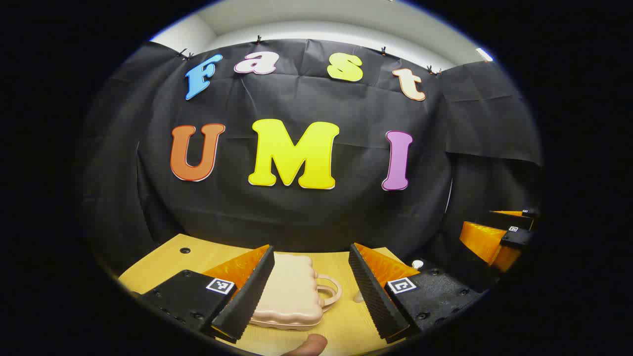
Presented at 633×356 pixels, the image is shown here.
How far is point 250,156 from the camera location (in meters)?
0.556

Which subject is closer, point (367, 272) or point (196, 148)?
point (367, 272)

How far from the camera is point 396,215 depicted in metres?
0.648

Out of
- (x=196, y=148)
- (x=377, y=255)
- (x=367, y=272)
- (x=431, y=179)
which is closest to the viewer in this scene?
(x=367, y=272)

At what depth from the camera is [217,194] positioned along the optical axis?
0.545 metres

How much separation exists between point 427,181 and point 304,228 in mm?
634

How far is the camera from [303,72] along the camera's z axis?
21.47 inches

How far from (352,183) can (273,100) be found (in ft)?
1.641

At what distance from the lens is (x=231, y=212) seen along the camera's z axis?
1.829ft

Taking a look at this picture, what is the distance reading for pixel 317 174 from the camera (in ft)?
1.924

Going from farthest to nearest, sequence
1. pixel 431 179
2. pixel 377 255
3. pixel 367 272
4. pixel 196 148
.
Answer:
pixel 431 179 > pixel 196 148 > pixel 377 255 > pixel 367 272

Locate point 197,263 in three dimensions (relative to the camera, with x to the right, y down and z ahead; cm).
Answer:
(-44.8, 36.0, 37.6)

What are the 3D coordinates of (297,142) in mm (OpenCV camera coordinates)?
(-69, -159, 573)

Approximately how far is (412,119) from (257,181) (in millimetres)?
783

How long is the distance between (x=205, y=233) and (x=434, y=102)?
1.413 meters

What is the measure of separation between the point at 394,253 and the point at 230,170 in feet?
2.951

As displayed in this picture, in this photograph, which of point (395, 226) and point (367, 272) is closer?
point (367, 272)

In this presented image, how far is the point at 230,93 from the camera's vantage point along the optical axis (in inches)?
20.29

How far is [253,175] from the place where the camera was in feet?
1.840

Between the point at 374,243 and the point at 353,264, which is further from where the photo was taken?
the point at 374,243

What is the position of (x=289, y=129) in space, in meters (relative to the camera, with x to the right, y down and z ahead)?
(-0.100, -0.217, 0.565)

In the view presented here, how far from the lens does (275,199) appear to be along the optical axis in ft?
1.890

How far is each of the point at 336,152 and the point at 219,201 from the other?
20.53 inches
